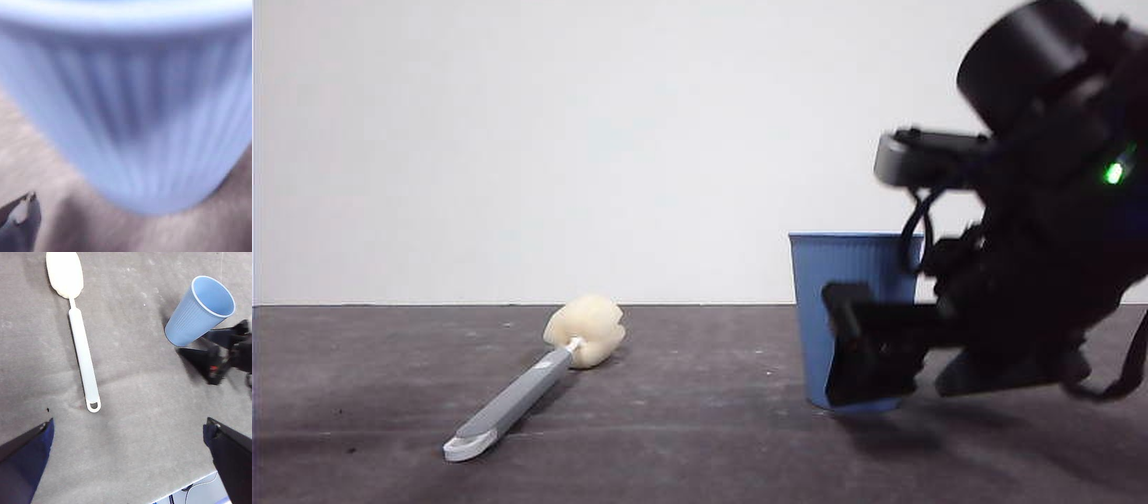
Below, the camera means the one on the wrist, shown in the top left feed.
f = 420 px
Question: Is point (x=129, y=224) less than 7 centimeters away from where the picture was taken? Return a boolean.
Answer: False

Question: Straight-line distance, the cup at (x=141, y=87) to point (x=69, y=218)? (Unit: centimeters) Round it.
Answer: Roughly 10 centimeters

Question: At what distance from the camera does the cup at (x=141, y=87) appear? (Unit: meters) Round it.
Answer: Roughly 0.05 meters

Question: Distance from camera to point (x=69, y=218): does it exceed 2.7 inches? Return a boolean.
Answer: True

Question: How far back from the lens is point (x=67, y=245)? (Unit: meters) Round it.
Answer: Roughly 0.14 meters

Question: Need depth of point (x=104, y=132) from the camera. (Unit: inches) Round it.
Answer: Roughly 3 inches

